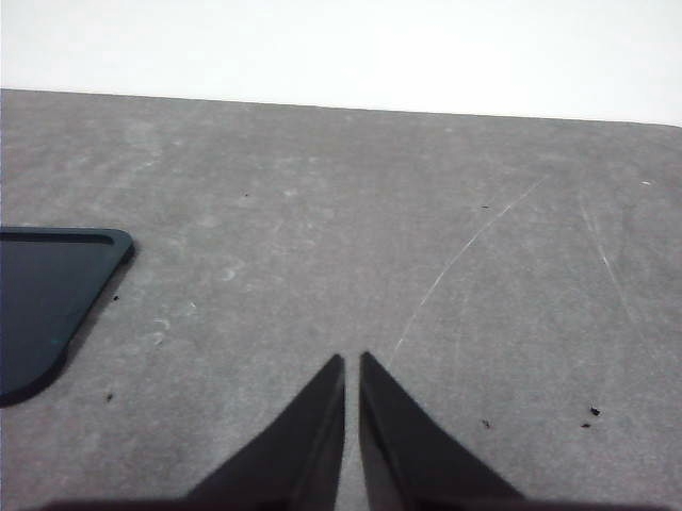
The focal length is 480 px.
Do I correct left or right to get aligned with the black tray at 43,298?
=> Left.
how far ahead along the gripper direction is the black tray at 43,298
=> 6.9in.
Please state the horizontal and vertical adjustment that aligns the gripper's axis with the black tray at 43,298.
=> 7.7in left and 2.6in down.
